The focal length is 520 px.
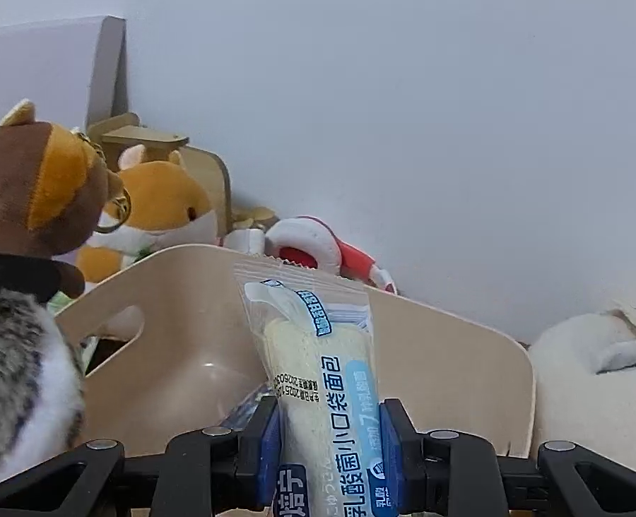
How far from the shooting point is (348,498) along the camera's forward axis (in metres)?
0.114

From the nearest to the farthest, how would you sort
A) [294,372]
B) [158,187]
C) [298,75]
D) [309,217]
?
[294,372]
[158,187]
[298,75]
[309,217]

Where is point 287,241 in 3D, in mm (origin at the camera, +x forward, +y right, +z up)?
(570, -32, 18)

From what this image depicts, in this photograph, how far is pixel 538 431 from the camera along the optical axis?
30.9cm

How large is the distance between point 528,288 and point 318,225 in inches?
9.16

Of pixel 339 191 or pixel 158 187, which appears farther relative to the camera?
pixel 339 191

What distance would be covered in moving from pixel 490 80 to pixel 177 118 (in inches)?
15.10

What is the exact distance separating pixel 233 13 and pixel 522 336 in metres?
0.473

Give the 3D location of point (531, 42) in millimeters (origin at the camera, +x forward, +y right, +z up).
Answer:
(413, 186, 194)

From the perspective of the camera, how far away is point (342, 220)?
58.0 cm

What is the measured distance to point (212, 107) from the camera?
0.602 m

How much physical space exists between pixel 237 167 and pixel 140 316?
0.266 meters

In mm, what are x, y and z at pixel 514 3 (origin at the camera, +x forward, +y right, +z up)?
(406, 171, 228)

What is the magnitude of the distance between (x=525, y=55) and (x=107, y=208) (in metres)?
0.385

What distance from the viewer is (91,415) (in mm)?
361

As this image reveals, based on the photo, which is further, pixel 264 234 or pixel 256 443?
pixel 264 234

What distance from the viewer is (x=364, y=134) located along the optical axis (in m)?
0.527

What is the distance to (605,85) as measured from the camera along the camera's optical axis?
396mm

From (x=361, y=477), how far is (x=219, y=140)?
551mm

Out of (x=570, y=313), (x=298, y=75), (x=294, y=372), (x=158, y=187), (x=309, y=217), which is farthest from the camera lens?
(x=309, y=217)

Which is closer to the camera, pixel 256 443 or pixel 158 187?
pixel 256 443

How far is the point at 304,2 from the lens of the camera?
49.8 centimetres

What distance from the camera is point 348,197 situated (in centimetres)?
56.6
